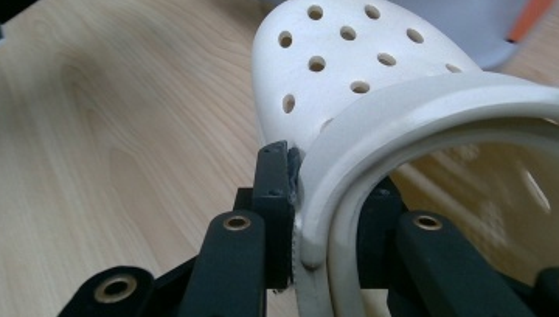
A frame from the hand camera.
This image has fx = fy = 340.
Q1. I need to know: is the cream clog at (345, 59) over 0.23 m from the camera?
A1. no

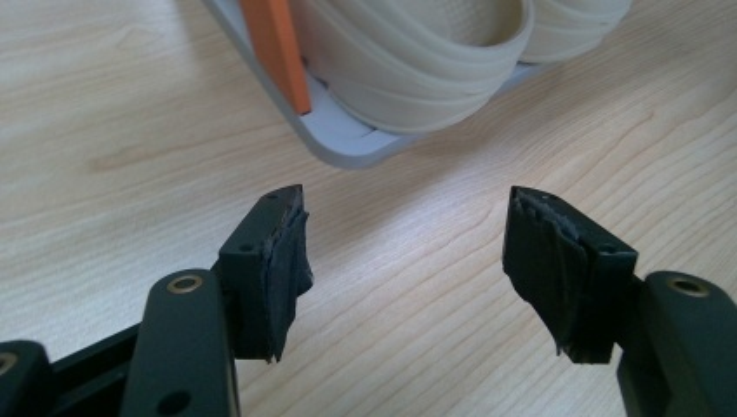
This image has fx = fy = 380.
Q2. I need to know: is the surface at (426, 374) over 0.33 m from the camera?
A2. no

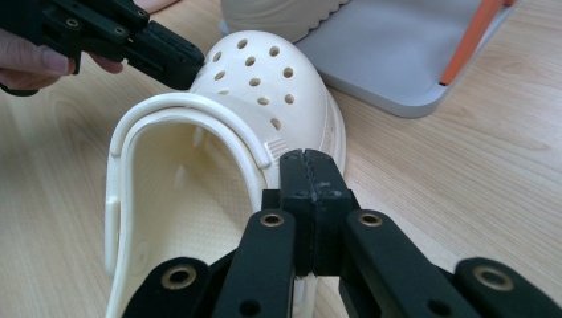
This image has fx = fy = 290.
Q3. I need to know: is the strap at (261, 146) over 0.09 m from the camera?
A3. yes

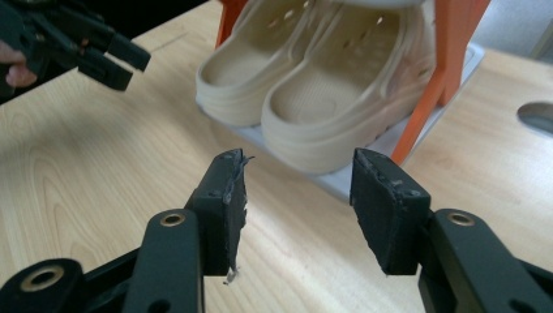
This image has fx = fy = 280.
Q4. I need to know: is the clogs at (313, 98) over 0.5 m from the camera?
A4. no

